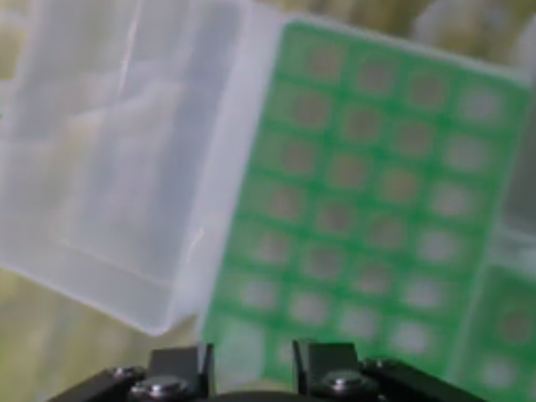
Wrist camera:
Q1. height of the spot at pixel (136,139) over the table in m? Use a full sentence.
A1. The spot at pixel (136,139) is 0.000 metres above the table.

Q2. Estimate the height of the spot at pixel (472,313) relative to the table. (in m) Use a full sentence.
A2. Relative to the table, the height of the spot at pixel (472,313) is 0.134 metres.

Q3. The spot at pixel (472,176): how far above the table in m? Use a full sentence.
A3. Relative to the table, the height of the spot at pixel (472,176) is 0.134 metres.

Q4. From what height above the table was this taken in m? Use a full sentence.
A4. The camera is 0.447 metres above the table.

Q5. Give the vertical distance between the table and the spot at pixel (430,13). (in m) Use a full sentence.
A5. The spot at pixel (430,13) is 0.000 metres above the table.

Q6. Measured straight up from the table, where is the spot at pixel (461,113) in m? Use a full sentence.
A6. Measured up from the table, the spot at pixel (461,113) is at 0.134 metres.

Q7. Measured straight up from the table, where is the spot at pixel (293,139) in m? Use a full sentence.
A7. Measured up from the table, the spot at pixel (293,139) is at 0.135 metres.

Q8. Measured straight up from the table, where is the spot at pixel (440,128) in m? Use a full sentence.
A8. Relative to the table, the height of the spot at pixel (440,128) is 0.134 metres.

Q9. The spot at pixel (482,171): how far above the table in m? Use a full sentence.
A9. The spot at pixel (482,171) is 0.134 metres above the table.

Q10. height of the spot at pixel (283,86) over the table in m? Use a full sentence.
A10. Relative to the table, the height of the spot at pixel (283,86) is 0.135 metres.

